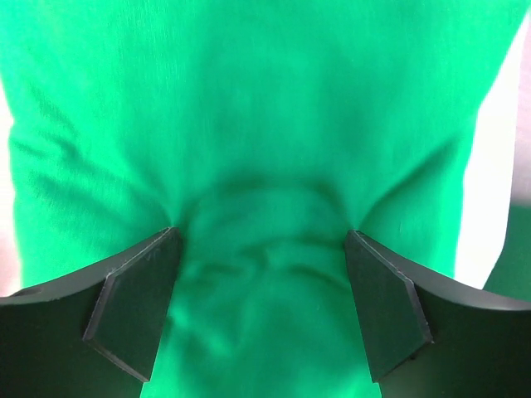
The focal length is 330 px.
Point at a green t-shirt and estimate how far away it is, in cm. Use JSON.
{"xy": [268, 128], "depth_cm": 14.0}
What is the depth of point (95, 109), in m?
0.137
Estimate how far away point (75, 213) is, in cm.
14.2
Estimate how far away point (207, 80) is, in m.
0.136
